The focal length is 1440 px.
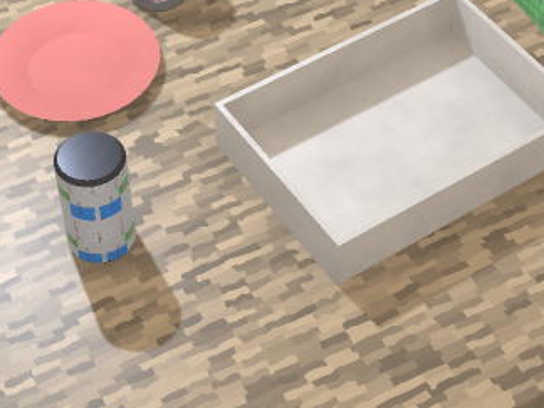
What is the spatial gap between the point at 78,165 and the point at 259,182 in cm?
20.1

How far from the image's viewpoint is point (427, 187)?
56.18 inches

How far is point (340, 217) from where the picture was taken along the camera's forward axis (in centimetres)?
140.4

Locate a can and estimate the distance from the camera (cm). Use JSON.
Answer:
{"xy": [94, 197], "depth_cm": 129.3}

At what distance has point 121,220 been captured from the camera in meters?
1.338

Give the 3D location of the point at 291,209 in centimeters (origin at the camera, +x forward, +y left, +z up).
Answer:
(136.8, -1.8, -0.5)

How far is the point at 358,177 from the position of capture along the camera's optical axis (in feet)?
4.710

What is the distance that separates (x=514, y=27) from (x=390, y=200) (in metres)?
0.288

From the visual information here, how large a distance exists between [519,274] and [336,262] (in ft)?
0.582

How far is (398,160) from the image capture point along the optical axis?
1449 millimetres

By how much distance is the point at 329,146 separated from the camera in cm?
146.1

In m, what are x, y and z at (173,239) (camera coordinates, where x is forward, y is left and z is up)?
(1.392, 0.095, -0.034)

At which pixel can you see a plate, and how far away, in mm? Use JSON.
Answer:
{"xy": [74, 61], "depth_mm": 1539}

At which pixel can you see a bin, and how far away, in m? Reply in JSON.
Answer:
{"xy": [398, 131], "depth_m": 1.473}

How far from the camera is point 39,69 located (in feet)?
5.024

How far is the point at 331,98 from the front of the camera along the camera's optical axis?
4.933 feet

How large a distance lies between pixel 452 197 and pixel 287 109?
8.46 inches
